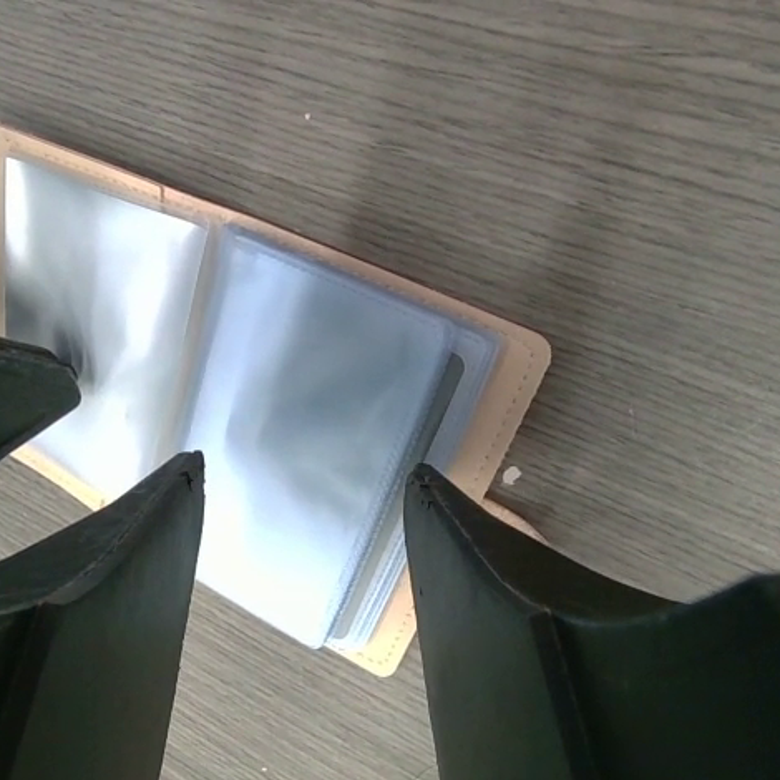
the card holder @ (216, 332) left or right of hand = Left.
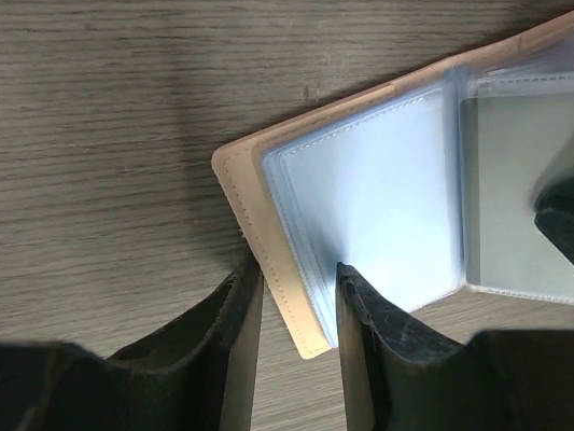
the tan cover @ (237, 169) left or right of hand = Left.
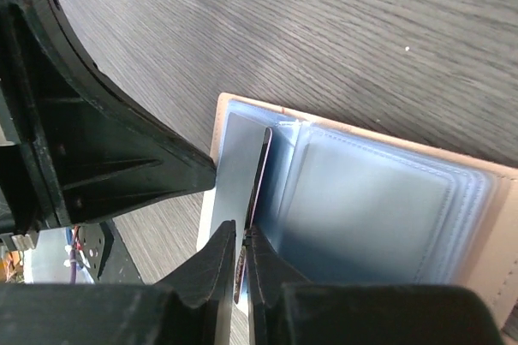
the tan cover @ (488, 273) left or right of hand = Right.
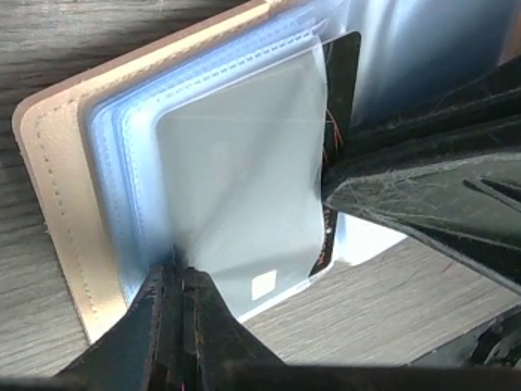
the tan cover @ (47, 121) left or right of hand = Left.
